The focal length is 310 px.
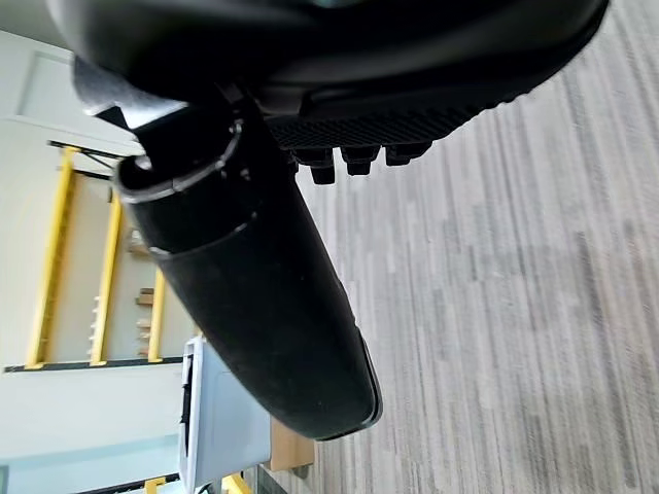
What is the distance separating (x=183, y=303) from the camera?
0.069 m

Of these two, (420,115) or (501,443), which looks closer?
(420,115)

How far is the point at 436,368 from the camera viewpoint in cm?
76.9

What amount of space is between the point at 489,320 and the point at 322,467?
89.4cm

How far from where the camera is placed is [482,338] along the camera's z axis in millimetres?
672

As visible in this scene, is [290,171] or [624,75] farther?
[624,75]

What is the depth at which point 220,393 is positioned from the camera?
1.128 metres

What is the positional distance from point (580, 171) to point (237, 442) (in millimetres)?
1250

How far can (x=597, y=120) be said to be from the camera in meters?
0.527

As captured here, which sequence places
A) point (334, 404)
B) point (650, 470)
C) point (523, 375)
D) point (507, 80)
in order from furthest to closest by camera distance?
point (523, 375) → point (650, 470) → point (334, 404) → point (507, 80)

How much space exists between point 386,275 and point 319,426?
0.902 m

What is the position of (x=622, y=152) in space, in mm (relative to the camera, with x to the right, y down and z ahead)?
(466, -166, 494)

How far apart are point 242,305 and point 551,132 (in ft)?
2.385

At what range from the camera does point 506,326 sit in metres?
0.629

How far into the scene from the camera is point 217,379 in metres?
1.136

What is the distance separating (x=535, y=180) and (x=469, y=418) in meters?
0.514

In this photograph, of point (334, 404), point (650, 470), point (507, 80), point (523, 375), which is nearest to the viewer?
point (507, 80)

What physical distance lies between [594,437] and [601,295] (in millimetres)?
224

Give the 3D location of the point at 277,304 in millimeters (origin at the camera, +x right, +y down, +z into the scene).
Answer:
(-11, 10, 68)

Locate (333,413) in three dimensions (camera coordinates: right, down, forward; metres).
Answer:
(0.001, 0.044, 0.088)

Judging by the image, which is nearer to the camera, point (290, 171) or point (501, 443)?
point (290, 171)

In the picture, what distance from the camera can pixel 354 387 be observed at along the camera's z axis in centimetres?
8.7

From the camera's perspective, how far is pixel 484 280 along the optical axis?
68.0cm
